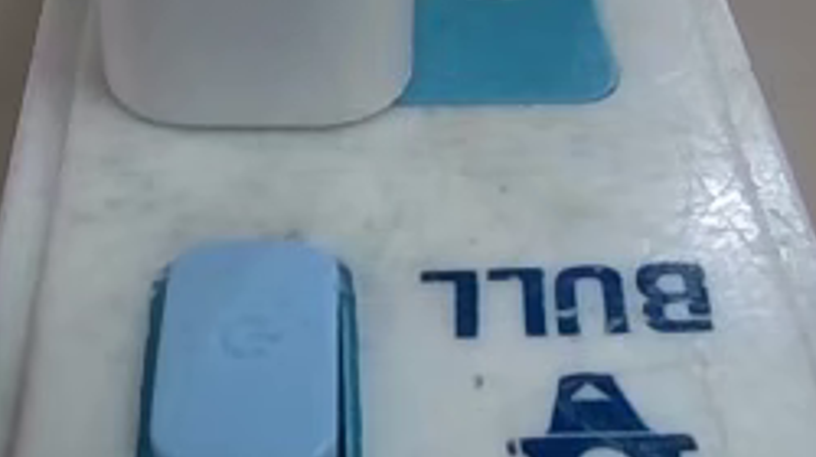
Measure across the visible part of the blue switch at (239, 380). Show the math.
Actual size ≈ 1.2 cm
Edge pixels: (145, 380), (344, 380)
Size in the image = 344 - 145 = 199 px
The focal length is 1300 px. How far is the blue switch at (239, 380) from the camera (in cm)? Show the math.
Distance from the camera = focal length × actual size / size in the image = 1300 × 1.2 / 199 = 7.8 cm
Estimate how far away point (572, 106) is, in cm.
9.6
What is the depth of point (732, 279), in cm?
8.4
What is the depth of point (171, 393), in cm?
7.4
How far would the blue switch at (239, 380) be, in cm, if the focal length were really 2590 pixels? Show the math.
Distance from the camera = focal length × actual size / size in the image = 2590 × 1.2 / 199 = 15.6 cm
